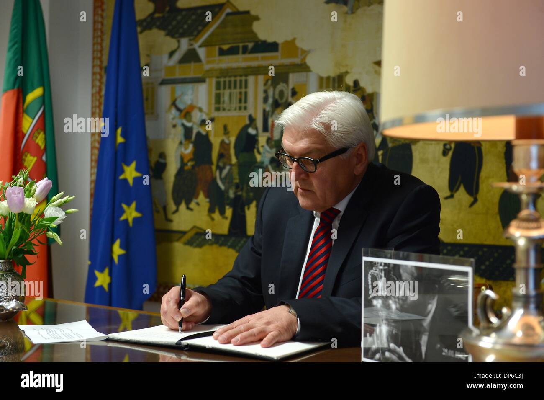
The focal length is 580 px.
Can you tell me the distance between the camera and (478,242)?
384 cm

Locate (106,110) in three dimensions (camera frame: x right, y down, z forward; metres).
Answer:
(-1.34, -0.72, 4.68)

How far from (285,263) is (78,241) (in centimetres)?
327

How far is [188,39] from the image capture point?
482 cm

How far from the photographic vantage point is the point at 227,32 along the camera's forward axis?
4.64 meters

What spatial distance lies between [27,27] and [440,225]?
349cm

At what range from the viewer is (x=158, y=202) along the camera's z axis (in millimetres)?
4926

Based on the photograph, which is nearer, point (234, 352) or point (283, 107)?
point (234, 352)

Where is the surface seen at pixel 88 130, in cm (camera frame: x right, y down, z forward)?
(-161, -61, 511)

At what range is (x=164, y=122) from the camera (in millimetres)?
4898

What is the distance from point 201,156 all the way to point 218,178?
9.4 inches

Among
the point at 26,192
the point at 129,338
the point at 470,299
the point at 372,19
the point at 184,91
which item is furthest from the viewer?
the point at 184,91

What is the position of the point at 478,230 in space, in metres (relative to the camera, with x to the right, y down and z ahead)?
(1.36, 0.20, 3.83)

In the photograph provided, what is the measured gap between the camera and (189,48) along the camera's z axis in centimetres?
480

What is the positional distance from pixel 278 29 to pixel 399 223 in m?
2.62

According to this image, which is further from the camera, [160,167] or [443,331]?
[160,167]

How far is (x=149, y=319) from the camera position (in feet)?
7.39

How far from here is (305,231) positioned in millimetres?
2506

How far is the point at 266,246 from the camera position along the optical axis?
103 inches

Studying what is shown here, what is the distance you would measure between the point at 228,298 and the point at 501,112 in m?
1.62

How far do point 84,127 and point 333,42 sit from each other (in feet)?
7.69
